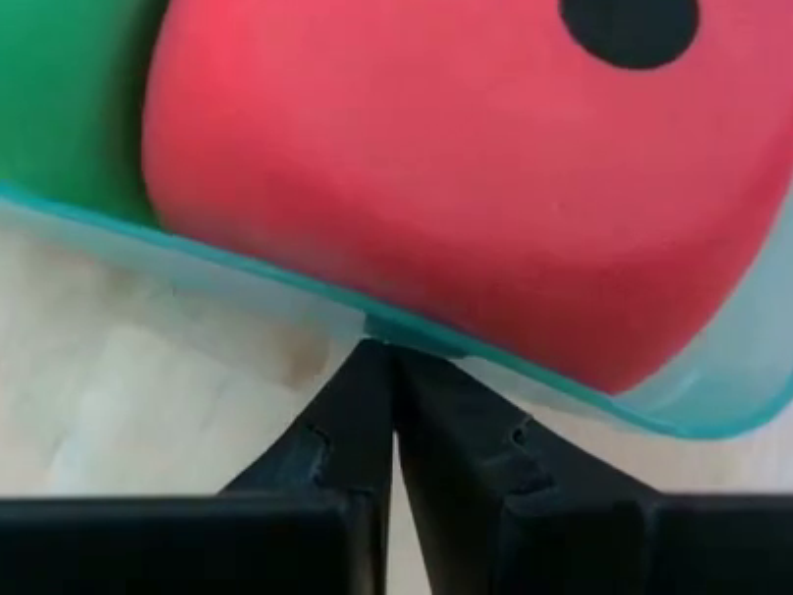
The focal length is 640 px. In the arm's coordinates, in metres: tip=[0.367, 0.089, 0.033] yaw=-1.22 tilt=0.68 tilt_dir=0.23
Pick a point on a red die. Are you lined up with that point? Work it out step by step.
Red die: pixel (487, 146)
Where the gripper would land if lowered straight down: (393, 358)
Error right in the image ≈ 0.004 m
Error up in the image ≈ 0.019 m
Image right, in the arm's axes = (cos(yaw), sin(yaw)) = (cos(-1.22), sin(-1.22)) = (0.344, -0.939)
Image up, in the arm's axes = (-sin(yaw), cos(yaw)) = (0.939, 0.344)
Move = error right × image right + error up × image up = 0.004 × (0.344, -0.939) + 0.019 × (0.939, 0.344) = (0.019, 0.003) m
Goal = tip + move = (0.367, 0.089) + (0.019, 0.003) = (0.386, 0.092) m
Distance to move = √(0.019² + 0.003²) = 0.019 m
Lined up (within 0.02 m)? 0.019 < 0.02, so yes
